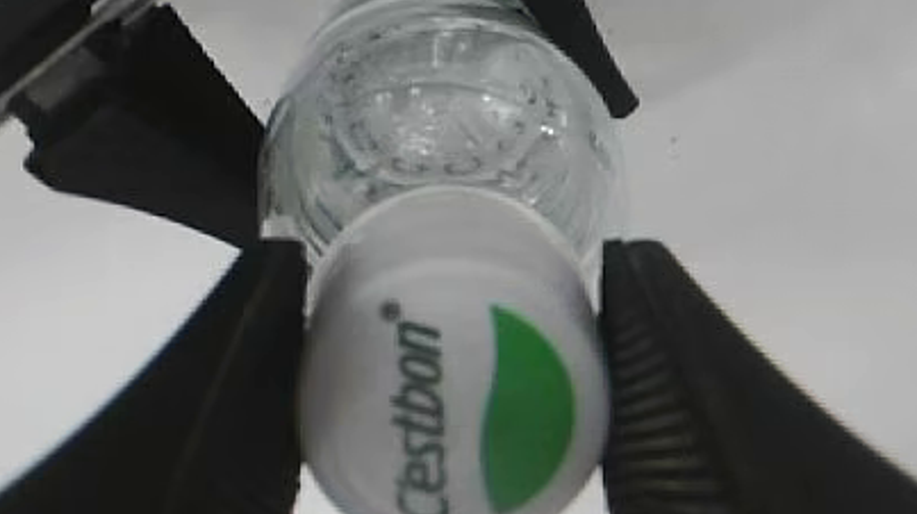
Figure out the distance from the fingertips to the white cap at pixel (453, 369). Use cm. Tell me briefly.
It's 1.9 cm.

